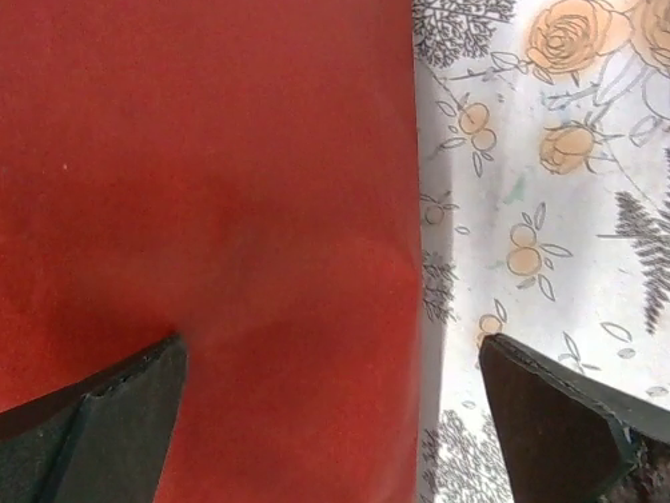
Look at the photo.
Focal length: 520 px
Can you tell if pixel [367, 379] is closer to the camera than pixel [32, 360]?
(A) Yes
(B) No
(B) No
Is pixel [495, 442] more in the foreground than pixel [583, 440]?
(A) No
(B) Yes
(A) No
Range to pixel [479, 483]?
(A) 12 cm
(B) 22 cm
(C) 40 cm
(B) 22 cm
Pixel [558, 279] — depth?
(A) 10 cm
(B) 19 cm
(B) 19 cm
